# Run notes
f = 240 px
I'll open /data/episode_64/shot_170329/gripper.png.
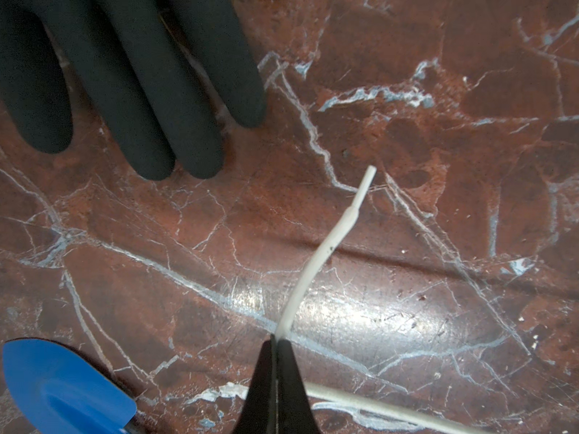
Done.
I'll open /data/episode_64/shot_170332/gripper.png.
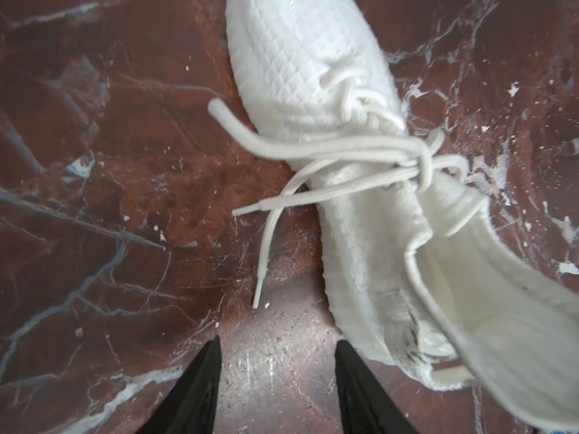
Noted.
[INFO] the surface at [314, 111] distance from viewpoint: 0.119 metres
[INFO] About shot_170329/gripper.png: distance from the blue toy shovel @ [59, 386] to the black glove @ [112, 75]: 0.189 metres
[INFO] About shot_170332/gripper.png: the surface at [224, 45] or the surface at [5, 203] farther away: The surface at [224, 45]
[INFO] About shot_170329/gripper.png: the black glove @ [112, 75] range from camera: 0.097 metres
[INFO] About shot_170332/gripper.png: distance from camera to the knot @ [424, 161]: 0.102 metres
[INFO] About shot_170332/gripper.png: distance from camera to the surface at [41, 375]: 0.113 metres
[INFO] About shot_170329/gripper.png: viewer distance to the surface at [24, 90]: 0.092 metres
